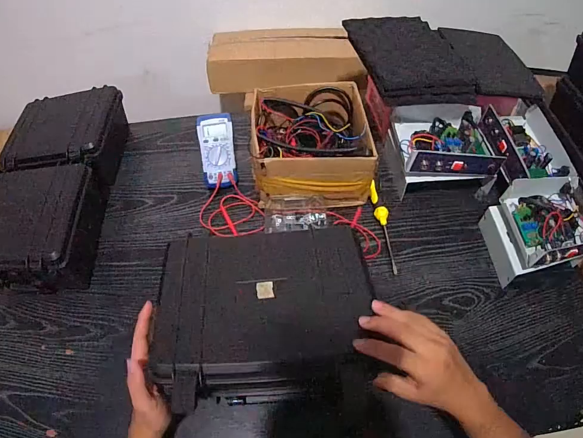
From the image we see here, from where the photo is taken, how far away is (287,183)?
2.005 ft

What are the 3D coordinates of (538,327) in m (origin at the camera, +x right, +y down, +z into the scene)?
(0.449, 0.206, 0.536)

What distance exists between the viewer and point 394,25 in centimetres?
68.5

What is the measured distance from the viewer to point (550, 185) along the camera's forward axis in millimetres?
571

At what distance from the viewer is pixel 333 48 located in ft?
3.23

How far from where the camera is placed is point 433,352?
1.148 ft

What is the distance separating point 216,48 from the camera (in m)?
0.97

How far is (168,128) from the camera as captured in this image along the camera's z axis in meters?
0.83

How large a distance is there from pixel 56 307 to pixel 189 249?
0.936 feet

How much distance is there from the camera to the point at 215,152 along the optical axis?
2.191 ft

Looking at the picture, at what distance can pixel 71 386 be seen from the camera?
46.7 centimetres

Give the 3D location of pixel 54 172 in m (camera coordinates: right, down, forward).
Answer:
(-0.431, -0.076, 0.566)

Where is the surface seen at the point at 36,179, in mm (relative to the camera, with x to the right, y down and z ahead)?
(-466, -63, 552)

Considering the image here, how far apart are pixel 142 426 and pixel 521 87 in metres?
0.91

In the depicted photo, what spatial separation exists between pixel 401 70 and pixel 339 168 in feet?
0.72

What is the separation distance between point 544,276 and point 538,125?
33.2cm
